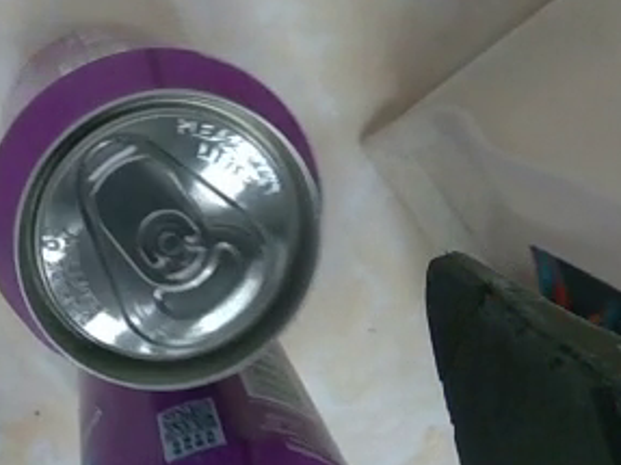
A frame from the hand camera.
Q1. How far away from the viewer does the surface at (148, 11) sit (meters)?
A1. 0.242 m.

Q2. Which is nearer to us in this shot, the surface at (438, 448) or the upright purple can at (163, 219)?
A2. The upright purple can at (163, 219).

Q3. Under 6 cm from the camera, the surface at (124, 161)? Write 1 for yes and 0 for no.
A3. 0

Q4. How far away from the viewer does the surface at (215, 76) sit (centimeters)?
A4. 14.9 cm.

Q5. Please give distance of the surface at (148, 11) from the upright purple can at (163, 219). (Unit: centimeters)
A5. 11.8 cm.

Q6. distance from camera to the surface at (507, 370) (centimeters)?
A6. 12.0 cm.

